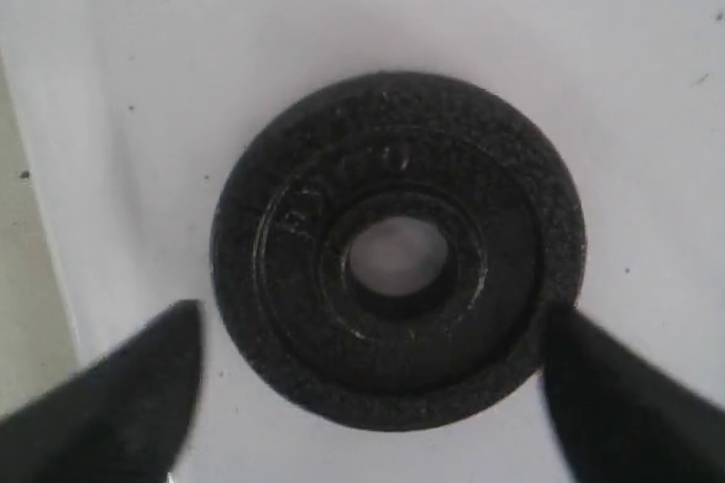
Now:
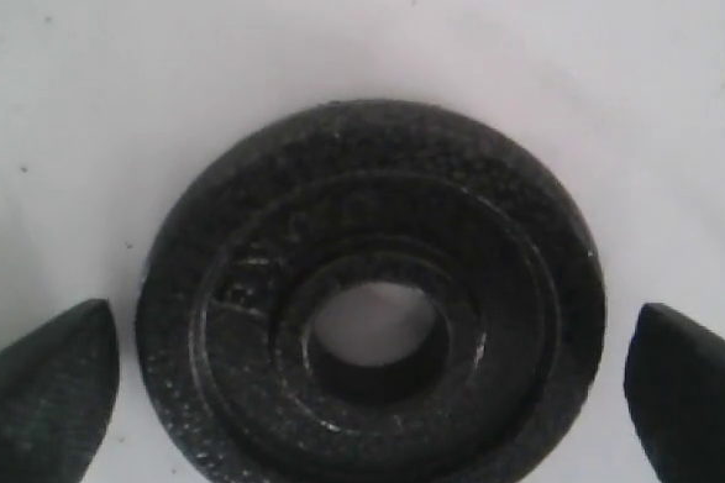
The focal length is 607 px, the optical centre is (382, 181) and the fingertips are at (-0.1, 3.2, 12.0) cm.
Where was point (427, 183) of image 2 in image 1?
[451, 139]
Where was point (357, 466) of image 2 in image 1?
[375, 372]
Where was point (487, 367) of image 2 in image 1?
[485, 298]
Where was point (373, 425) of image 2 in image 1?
[391, 336]
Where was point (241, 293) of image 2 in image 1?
[296, 218]
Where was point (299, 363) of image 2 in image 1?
[337, 278]
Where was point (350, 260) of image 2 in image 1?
[384, 197]
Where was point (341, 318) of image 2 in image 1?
[371, 251]
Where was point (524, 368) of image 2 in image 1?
[514, 297]
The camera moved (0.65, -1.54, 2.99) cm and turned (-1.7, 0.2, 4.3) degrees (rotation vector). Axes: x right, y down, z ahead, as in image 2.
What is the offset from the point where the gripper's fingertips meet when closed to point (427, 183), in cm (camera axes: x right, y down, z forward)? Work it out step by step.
Match in image 1: (451, 139)
Lens distortion: small
Without the rotation = (451, 139) rotated by (1.7, -0.2, -4.3) degrees = (445, 116)
Parallax in y = 116 - 183 = -67 px
Pixels from centre = 116 - 181 = -65 px
Depth = (focal length * move down - pixels from centre * move ahead) / parallax = (607 * (-1.54) - (-65) * 2.99) / (-67) = (-934.78 - (-194.35)) / (-67) = -740.43 / (-67) = 11.1 cm
Right of the camera = (x - centre x) * depth / focal length = (427 - 382) * 11.1 / 607 = 0.8 cm
Down from the camera = (y - centre y) * depth / focal length = (183 - 181) * 11.1 / 607 = 0.0 cm
From the fingertips = (right, down, depth) - fingertips = (0.8, 0.0, 11.1) - (-0.1, 3.2, 12.0) = (0.9, -3.2, -0.9) cm
Between the fingers? no
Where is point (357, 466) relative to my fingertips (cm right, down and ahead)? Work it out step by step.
Match in image 1: (375, 372)
Lens distortion: small
Without the rotation = (375, 372) rotated by (1.7, -0.2, -4.3) degrees = (386, 352)
Parallax in y = 352 - 466 = -114 px
Pixels from centre = 352 - 181 = 171 px
Depth = (focal length * move down - pixels from centre * move ahead) / parallax = (607 * (-1.54) - 171 * 2.99) / (-114) = (-934.78 - 511.29) / (-114) = -1446.07 / (-114) = 12.7 cm
Right of the camera = (x - centre x) * depth / focal length = (357 - 382) * 12.7 / 607 = -0.5 cm
Down from the camera = (y - centre y) * depth / focal length = (466 - 181) * 12.7 / 607 = 6.0 cm
From the fingertips = (right, down, depth) - fingertips = (-0.5, 6.0, 12.7) - (-0.1, 3.2, 12.0) = (-0.4, 2.8, 0.7) cm
Between the fingers? no
